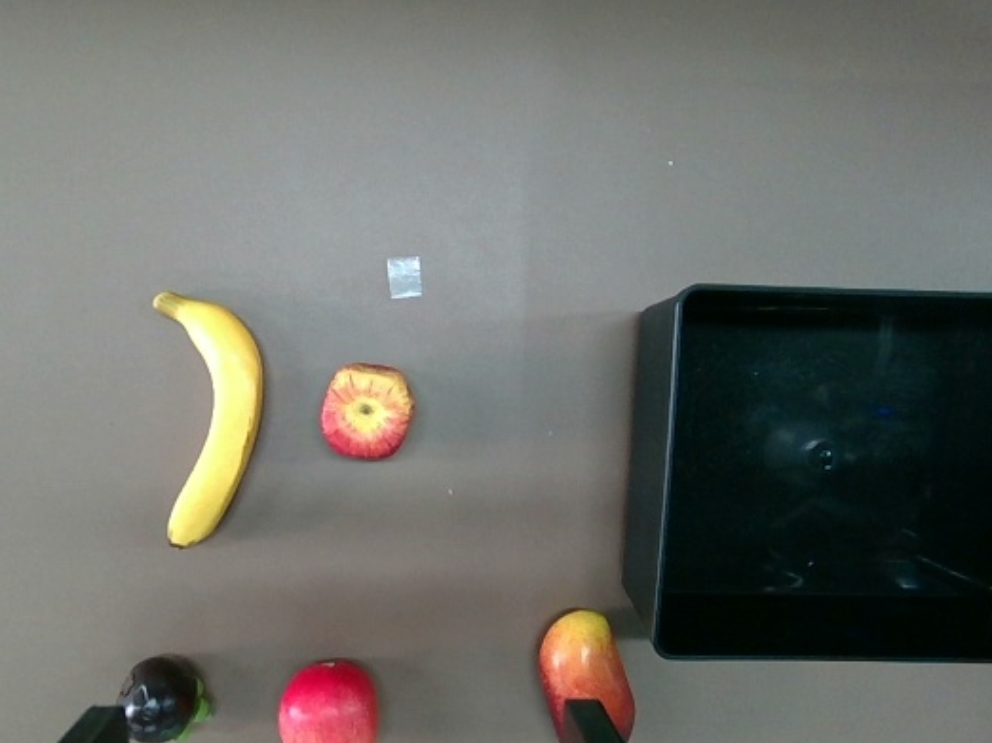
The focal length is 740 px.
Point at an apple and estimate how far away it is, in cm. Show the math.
Position in the image: (367, 400)
Edge pixels: (367, 363), (367, 458)
Size in pixels = 458 - 363 = 95 px
Actual size ≈ 6.6 cm
Depth = focal length × actual size / size in pixels = 740 × 6.6 / 95 = 51.4 cm
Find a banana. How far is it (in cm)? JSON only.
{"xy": [225, 342], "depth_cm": 53.5}
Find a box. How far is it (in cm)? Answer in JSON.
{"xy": [816, 462], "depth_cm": 57.5}
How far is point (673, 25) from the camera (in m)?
0.537
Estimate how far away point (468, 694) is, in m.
0.598
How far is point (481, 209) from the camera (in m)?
0.553
